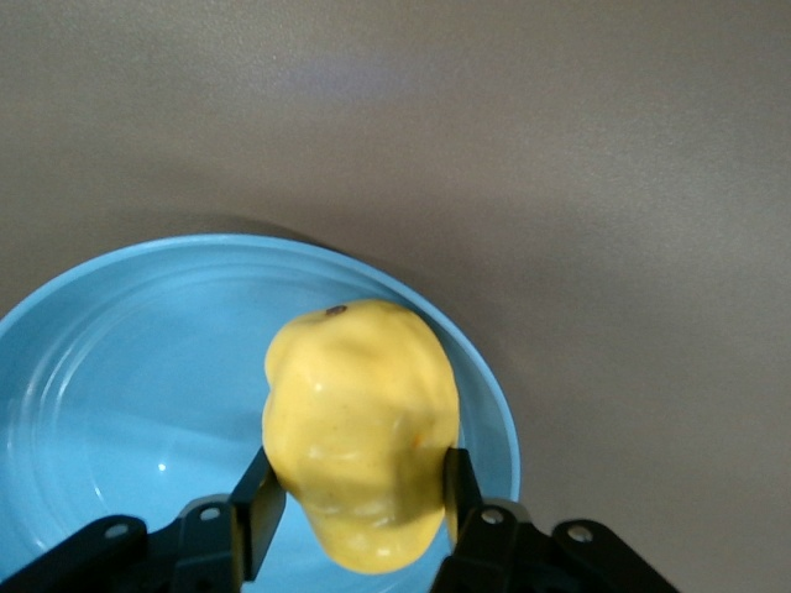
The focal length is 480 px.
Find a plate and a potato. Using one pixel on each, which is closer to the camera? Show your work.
Plate: pixel (124, 371), depth ≈ 17.1 cm
Potato: pixel (357, 419), depth ≈ 12.9 cm
Comparison: 12.9 < 17.1
Answer: potato
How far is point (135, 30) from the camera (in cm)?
14.5
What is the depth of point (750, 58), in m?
0.160
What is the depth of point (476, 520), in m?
0.112
